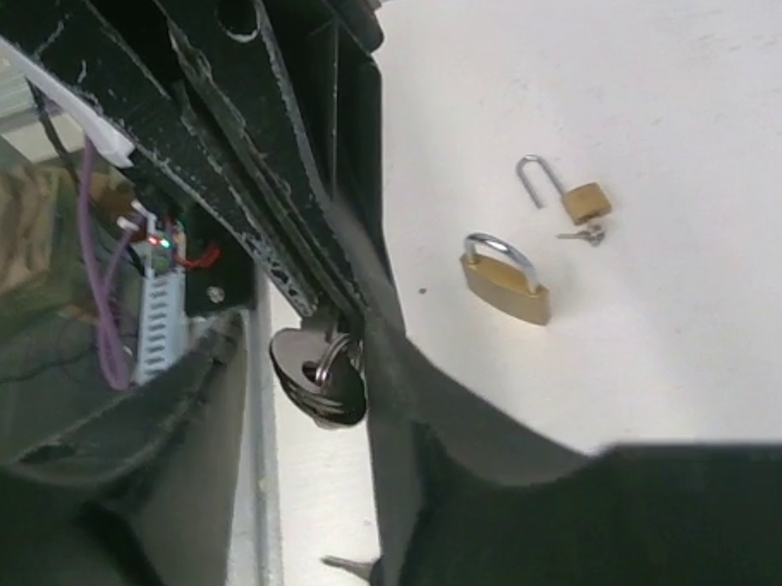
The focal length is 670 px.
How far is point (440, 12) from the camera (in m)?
0.691
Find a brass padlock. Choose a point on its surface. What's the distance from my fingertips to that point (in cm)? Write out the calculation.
Where the fingertips would meet: pixel (305, 326), depth: about 14.9 cm
Brass padlock: pixel (509, 286), depth: about 47.6 cm
Ahead = object depth - fingertip depth = 47.6 - 14.9 = 32.7 cm
Right of the fingertips: about 14.2 cm
Down from the fingertips: about 1.0 cm
Distance = sqrt(ahead^2 + right^2 + down^2) = sqrt(32.7^2 + 14.2^2 + 1.0^2) = 35.7 cm
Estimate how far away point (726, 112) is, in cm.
53.5
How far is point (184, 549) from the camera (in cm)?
6.2
